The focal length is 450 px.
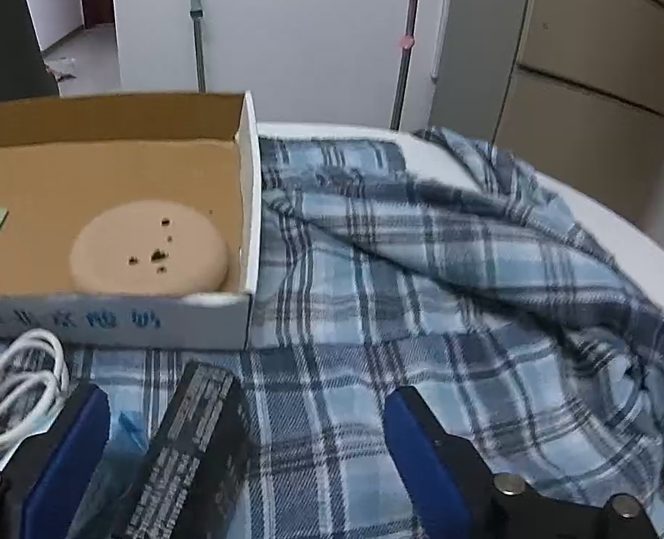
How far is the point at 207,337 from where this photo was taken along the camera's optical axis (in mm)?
184

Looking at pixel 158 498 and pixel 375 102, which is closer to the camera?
pixel 158 498

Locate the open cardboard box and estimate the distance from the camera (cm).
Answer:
[39, 318], 16.1 cm

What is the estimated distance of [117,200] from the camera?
0.824ft

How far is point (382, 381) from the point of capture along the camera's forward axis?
7.81 inches

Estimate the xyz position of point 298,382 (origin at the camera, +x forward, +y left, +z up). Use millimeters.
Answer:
(190, 14, -49)

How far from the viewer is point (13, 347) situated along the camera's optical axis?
147mm

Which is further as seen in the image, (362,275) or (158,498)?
(362,275)

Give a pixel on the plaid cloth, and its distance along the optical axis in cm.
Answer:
(501, 311), 24.1 cm

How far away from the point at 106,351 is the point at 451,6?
50.12 inches

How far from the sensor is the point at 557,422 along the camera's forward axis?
0.631 feet

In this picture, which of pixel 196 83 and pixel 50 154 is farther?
pixel 196 83

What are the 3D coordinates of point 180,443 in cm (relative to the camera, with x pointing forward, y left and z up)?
(11.2, 4.0, -4.8)

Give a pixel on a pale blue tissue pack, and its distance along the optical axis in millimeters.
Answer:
(105, 487), 122 millimeters

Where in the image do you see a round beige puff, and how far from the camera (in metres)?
(149, 252), 0.207 metres

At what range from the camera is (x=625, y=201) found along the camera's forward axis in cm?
99.2

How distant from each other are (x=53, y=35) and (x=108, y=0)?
659 millimetres

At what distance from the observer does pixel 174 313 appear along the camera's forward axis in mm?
169

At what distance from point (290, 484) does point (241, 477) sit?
18 millimetres

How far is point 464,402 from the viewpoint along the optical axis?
0.640 ft

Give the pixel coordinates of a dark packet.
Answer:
[196, 472]

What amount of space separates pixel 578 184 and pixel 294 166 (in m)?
0.899
